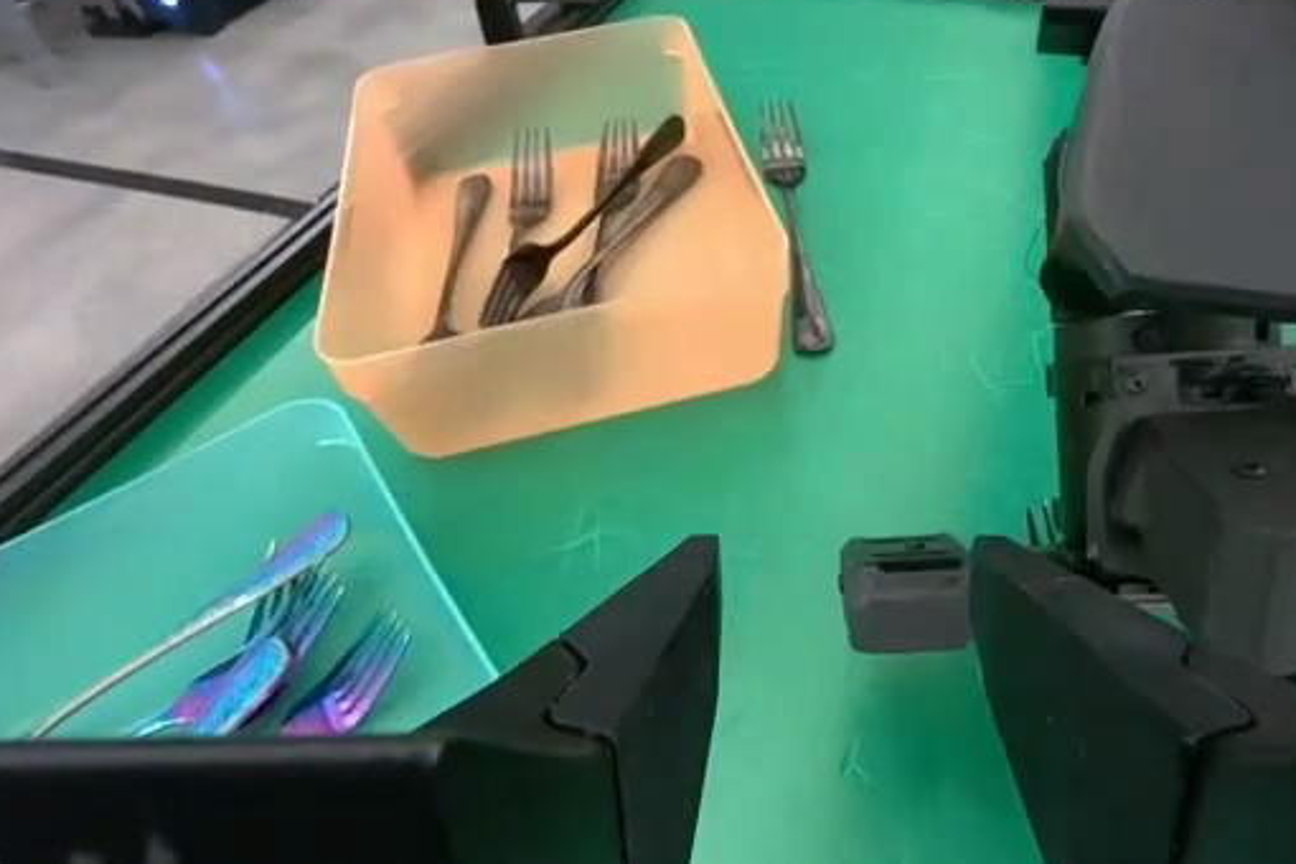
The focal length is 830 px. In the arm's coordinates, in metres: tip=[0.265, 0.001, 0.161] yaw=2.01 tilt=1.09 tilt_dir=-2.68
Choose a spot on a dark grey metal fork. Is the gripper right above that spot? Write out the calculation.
Dark grey metal fork: pixel (781, 128)
Spot straight below the gripper: below the image
Gap right in the image ≈ -0.010 m
Gap up in the image ≈ 0.414 m
Image right, in the arm's axes = (cos(yaw), sin(yaw)) = (cos(2.01), sin(2.01)) = (-0.425, 0.905)
Image up, in the arm's axes = (-sin(yaw), cos(yaw)) = (-0.905, -0.425)
Move = gap right × image right + gap up × image up = -0.010 × (-0.425, 0.905) + 0.414 × (-0.905, -0.425) = (-0.370, -0.185) m
New position = tip + move = (0.265, 0.001) + (-0.370, -0.185) = (-0.105, -0.184) m
Distance to move = √((-0.370)² + (-0.185)²) = 0.414 m
Lined up (within 0.02 m)? 0.414 ≥ 0.02, so no
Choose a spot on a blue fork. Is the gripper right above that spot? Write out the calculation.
Blue fork: pixel (336, 705)
Spot straight below the gripper: below the image
Gap right in the image ≈ -0.159 m
Gap up in the image ≈ 0.052 m
Image right, in the arm's axes = (cos(yaw), sin(yaw)) = (cos(2.01), sin(2.01)) = (-0.425, 0.905)
Image up, in the arm's axes = (-sin(yaw), cos(yaw)) = (-0.905, -0.425)
Move = gap right × image right + gap up × image up = -0.159 × (-0.425, 0.905) + 0.052 × (-0.905, -0.425) = (0.021, -0.166) m
New position = tip + move = (0.265, 0.001) + (0.021, -0.166) = (0.286, -0.165) m
Distance to move = √(0.021² + (-0.166)²) = 0.167 m
Lined up (within 0.02 m)? 0.167 ≥ 0.02, so no
